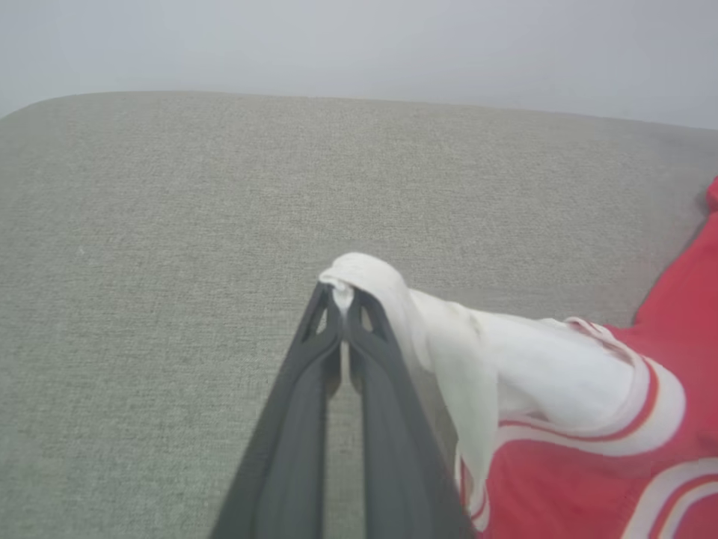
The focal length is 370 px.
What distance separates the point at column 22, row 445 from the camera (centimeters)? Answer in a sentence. Measured from the camera, the point at column 22, row 445 is 15.6 centimeters away.
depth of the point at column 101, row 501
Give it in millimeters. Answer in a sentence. Looking through the camera, the point at column 101, row 501 is about 147 millimeters away.
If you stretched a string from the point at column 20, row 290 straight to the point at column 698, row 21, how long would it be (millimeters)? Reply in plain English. Straight-line distance, the point at column 20, row 290 to the point at column 698, row 21: 851 millimeters.
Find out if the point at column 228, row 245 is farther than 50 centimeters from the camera no
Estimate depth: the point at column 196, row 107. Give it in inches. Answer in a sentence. The range from the camera to the point at column 196, row 107 is 14.6 inches.
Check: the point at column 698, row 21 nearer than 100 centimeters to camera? yes
